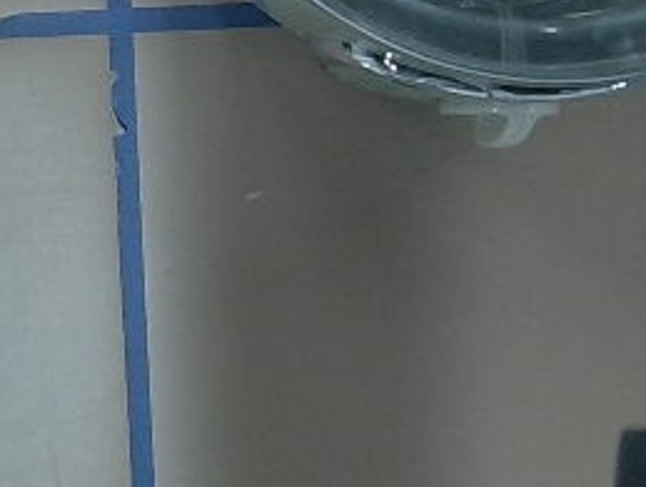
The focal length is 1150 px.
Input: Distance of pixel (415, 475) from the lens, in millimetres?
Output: 496
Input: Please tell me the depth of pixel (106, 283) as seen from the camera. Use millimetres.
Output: 467
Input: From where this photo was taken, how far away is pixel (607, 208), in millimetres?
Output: 492
